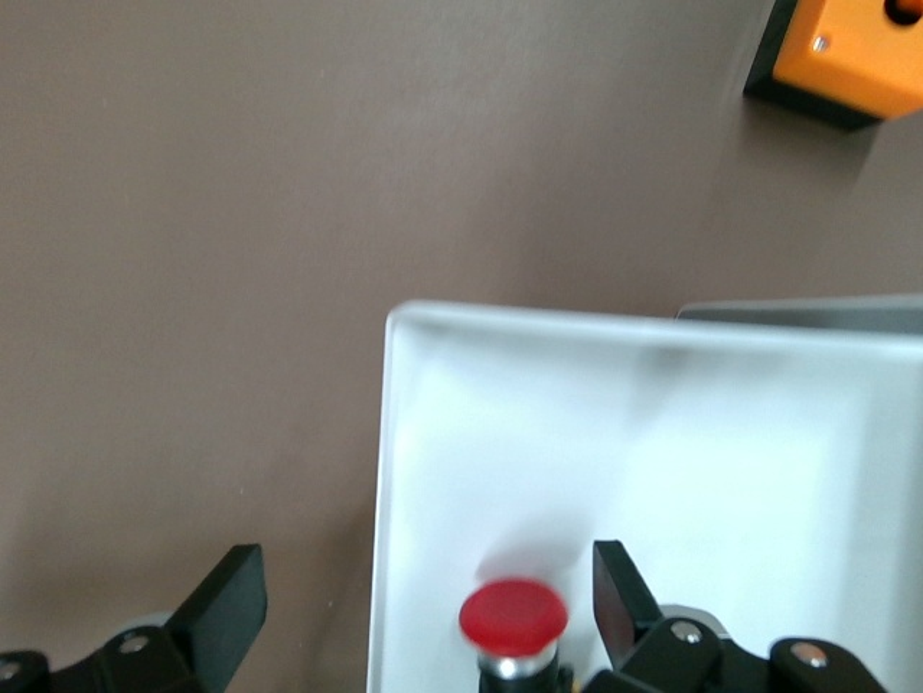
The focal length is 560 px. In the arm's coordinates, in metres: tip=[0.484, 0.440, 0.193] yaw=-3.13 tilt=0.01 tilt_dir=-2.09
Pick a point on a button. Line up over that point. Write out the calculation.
Button: pixel (511, 618)
Where the gripper would land: (434, 494)
Error right in the image ≈ 0.027 m
Error up in the image ≈ -0.039 m
Image right, in the arm's axes = (cos(yaw), sin(yaw)) = (cos(-3.13), sin(-3.13)) = (-1.000, -0.012)
Image up, in the arm's axes = (-sin(yaw), cos(yaw)) = (0.012, -1.000)
Move = error right × image right + error up × image up = 0.027 × (-1.000, -0.012) + (-0.039) × (0.012, -1.000) = (-0.027, 0.039) m
Goal = tip + move = (0.484, 0.440) + (-0.027, 0.039) = (0.457, 0.479) m
Length of the move = √((-0.027)² + 0.039²) = 0.047 m
Lined up before moving (within 0.02 m)? 0.047 ≥ 0.02, so no
